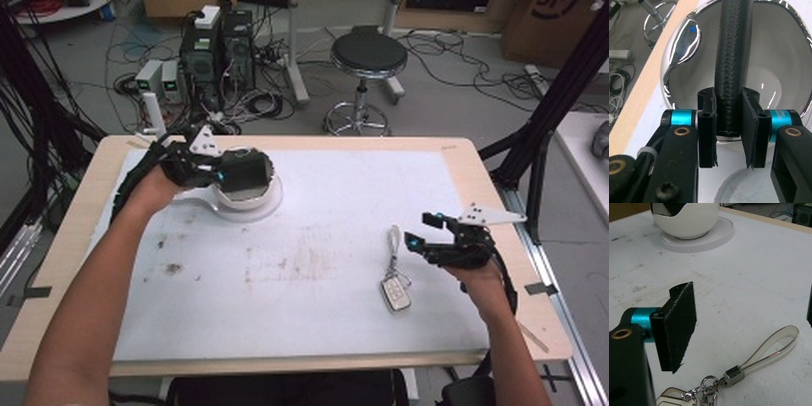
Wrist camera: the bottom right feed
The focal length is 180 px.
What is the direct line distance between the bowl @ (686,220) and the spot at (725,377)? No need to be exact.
~0.29 metres
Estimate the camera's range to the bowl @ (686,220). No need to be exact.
~0.34 metres
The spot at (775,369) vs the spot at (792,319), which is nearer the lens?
the spot at (775,369)
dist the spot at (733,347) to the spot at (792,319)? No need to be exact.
~0.08 metres
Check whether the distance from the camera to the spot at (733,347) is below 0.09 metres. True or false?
false
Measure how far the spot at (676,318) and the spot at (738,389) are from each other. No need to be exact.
~0.11 metres
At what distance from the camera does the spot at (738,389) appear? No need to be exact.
~0.17 metres
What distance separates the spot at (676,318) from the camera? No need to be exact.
~0.09 metres
